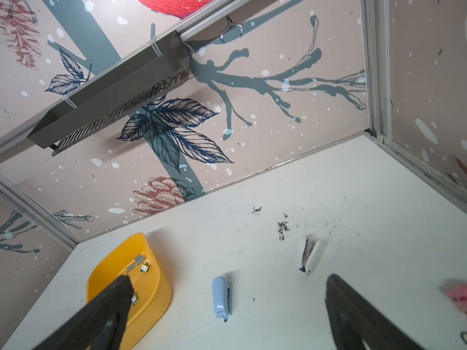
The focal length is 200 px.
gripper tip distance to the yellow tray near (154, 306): 0.373m
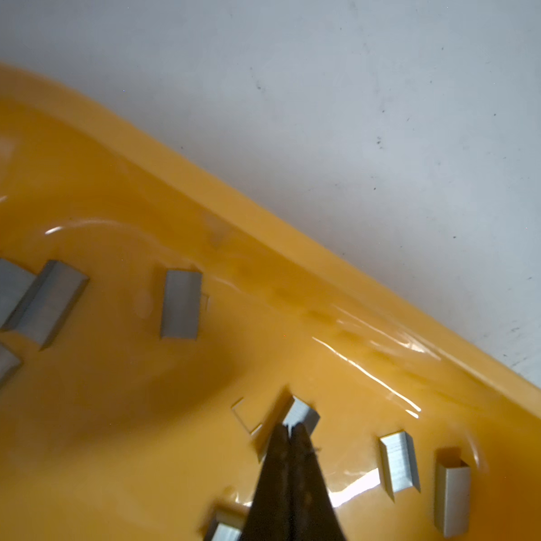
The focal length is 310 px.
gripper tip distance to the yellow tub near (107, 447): 0.066m
